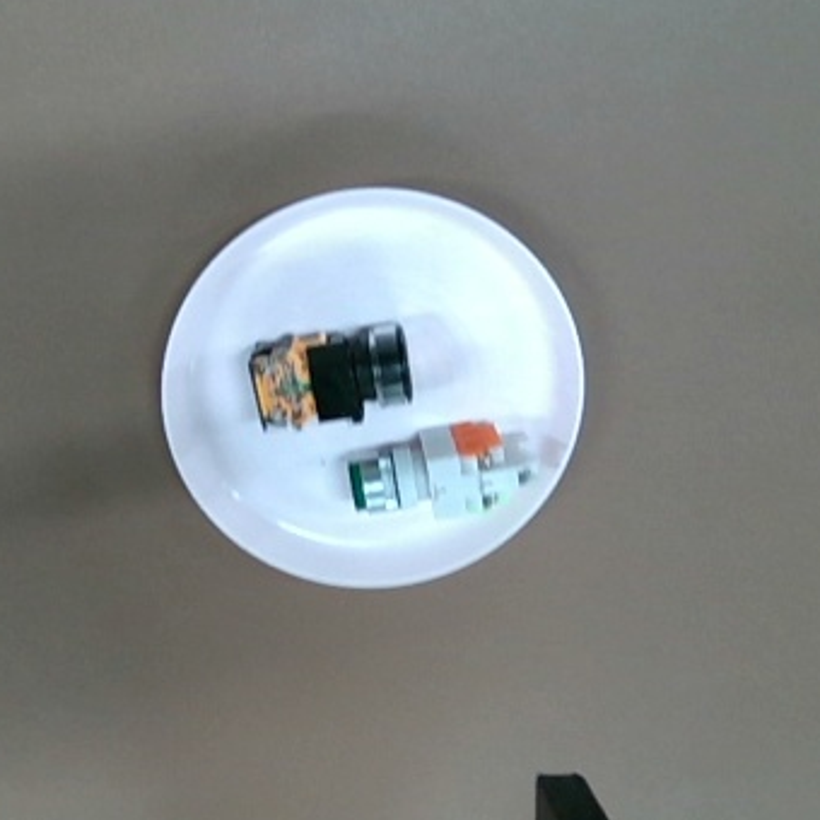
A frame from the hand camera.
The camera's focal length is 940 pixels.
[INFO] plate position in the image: (485, 309)
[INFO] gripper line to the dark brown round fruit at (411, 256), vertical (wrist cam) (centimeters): dark brown round fruit not found
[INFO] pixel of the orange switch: (331, 375)
